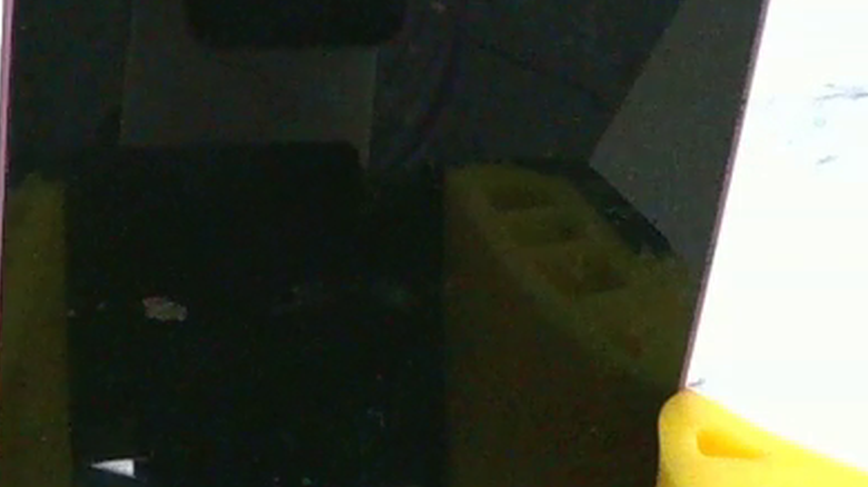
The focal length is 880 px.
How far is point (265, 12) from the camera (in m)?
0.080
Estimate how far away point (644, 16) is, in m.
0.082
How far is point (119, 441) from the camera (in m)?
0.089
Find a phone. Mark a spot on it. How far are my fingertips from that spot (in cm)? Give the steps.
Where the fingertips would meet: pixel (309, 456), depth ≈ 9.3 cm
Phone: pixel (386, 5), depth ≈ 8.0 cm
Ahead = object depth - fingertip depth = 8.0 - 9.3 = -1.3 cm
Right of the fingertips ≈ 0.7 cm
Down from the fingertips ≈ -4.6 cm
Distance = √(ahead² + right² + down²) = √((-1.3)² + 0.7² + (-4.6)²) = 4.8 cm
